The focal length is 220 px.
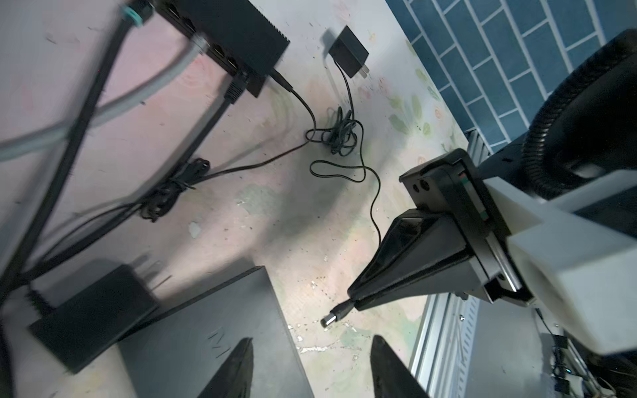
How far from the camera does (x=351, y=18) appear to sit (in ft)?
1.23

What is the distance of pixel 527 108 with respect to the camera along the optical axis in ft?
1.62

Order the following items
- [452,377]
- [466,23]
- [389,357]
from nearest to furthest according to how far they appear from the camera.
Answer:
[389,357] → [452,377] → [466,23]

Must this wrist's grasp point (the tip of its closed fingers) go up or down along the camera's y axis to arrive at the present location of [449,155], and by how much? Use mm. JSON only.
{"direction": "up", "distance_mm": 84}

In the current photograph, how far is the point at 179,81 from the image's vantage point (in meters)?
0.21

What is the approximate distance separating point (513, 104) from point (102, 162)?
0.72 m

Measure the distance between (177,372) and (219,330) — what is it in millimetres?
34

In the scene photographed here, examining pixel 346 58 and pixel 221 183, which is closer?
pixel 221 183

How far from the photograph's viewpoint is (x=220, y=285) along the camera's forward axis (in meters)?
0.19

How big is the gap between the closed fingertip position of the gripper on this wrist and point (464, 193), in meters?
0.12

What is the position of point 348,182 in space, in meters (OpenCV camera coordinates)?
(0.052, -0.041, 0.304)

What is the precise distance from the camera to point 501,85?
48.7 cm

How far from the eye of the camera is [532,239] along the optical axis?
82 mm

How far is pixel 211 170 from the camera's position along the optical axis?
20.9cm

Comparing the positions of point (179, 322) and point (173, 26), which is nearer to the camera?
point (179, 322)

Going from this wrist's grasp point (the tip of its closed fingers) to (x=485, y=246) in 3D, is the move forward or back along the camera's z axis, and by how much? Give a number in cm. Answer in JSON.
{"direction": "forward", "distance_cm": 3.8}

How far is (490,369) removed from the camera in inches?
15.99

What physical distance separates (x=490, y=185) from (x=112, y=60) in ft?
0.90

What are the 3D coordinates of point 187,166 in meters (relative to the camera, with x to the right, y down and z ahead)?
(-0.101, -0.038, 0.185)

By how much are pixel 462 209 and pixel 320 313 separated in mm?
174

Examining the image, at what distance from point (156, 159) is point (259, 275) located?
12.6 centimetres

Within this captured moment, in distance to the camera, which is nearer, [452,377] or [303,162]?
[303,162]

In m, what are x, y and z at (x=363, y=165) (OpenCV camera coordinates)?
(0.076, -0.067, 0.324)

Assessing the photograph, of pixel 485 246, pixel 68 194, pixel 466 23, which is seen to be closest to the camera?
pixel 485 246

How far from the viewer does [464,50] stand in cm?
47.8

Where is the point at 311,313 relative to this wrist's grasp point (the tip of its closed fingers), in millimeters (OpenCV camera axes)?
(2, 48, 146)

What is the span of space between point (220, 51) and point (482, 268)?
276 millimetres
